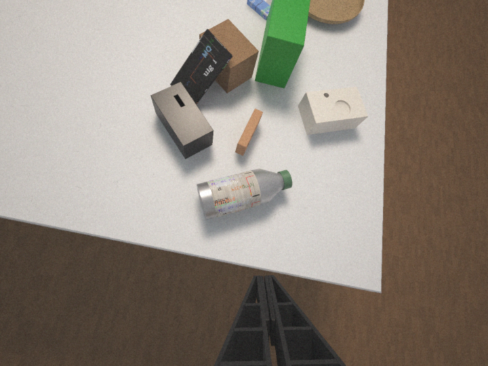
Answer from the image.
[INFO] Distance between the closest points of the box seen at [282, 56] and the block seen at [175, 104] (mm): 136
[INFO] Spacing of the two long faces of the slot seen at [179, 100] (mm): 8
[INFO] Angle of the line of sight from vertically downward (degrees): 19
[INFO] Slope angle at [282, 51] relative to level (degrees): 90
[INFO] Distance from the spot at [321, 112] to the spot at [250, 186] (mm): 188
